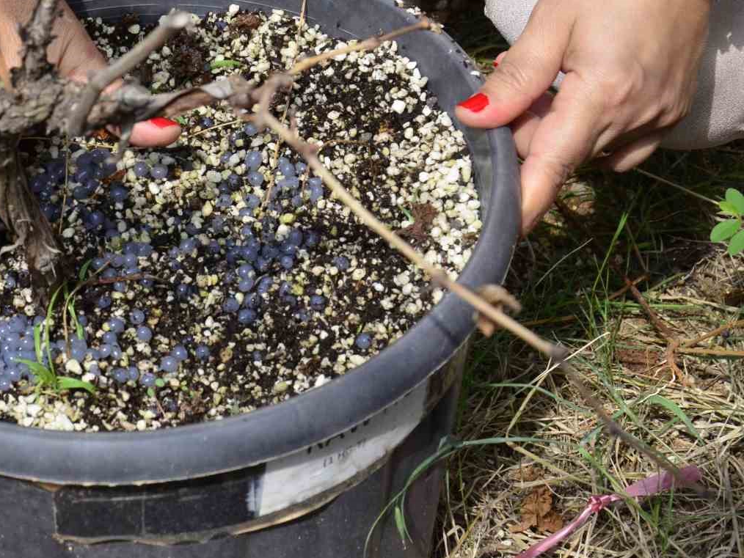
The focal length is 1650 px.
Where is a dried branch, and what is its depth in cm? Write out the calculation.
Location: (468, 294)
Opposite edges: (257, 114), (704, 494)
Span in pixels = sqrt((704 - 257)^2 + (494 - 114)^2) = 587 px
Physical span: about 20.2 cm
Distance from the camera = focal length * physical span / span in pixels = 1650 * 20.2 / 587 = 56.8 cm
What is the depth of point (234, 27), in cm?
83.8
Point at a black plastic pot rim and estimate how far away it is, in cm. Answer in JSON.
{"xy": [148, 444], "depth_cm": 61.6}
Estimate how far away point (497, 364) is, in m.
0.922
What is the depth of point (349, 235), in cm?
75.8
